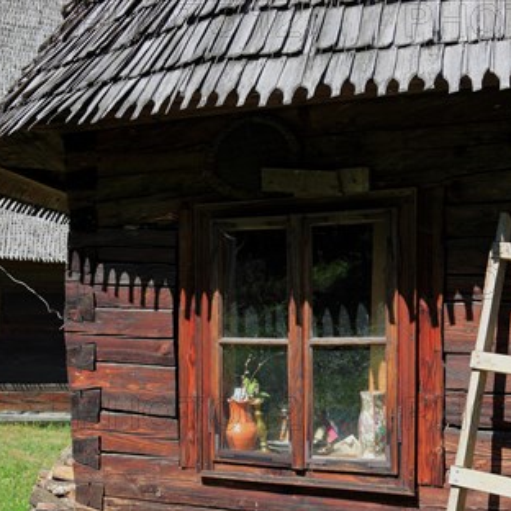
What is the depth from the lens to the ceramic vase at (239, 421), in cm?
519.9
